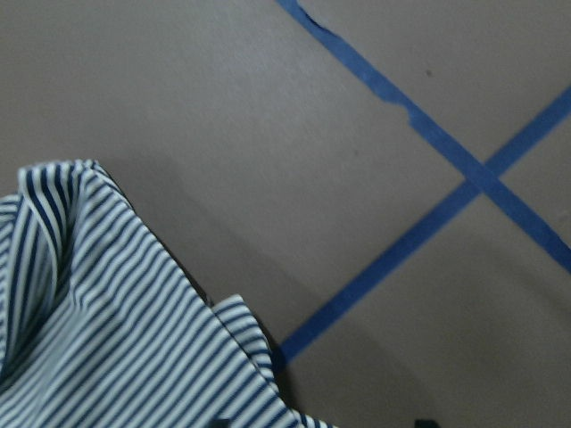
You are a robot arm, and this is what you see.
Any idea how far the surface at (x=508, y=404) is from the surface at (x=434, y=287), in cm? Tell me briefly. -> roughly 5.9 cm
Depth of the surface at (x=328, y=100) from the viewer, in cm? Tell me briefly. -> Around 22.3 cm.
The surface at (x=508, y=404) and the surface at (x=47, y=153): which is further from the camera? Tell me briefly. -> Probably the surface at (x=47, y=153).
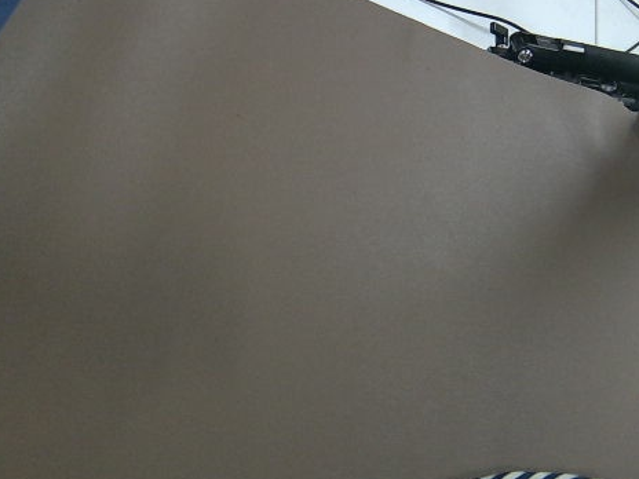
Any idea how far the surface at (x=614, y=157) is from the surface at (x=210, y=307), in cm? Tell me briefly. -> roughly 27.1 cm
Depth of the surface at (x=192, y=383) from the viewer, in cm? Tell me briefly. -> Around 26.6 cm.
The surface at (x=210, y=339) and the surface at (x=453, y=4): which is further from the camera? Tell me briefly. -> Probably the surface at (x=453, y=4).
